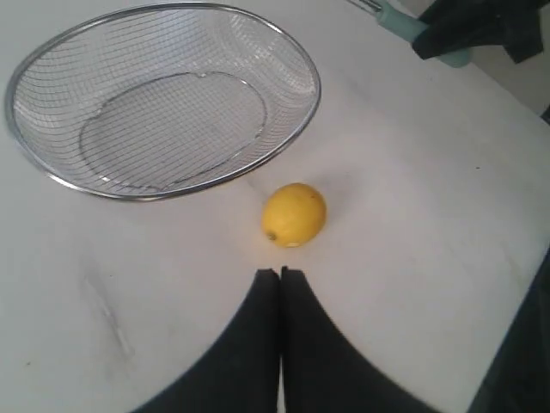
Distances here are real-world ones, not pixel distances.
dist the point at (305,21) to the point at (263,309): 25 in
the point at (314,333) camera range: 3 in
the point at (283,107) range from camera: 19 in
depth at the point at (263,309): 4 in
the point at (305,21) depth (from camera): 26 in
